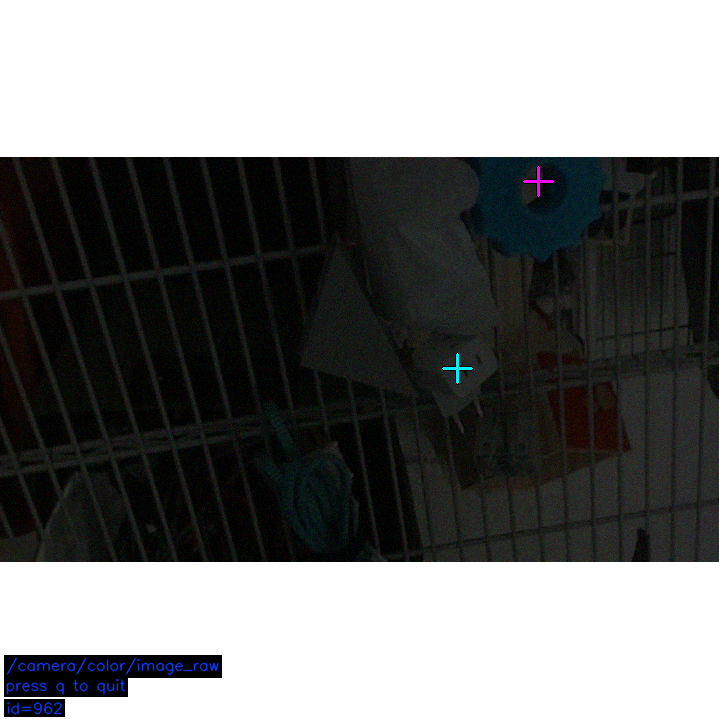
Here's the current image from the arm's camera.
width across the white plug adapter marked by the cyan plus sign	0.049 meters
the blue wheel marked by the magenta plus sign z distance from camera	0.524 meters
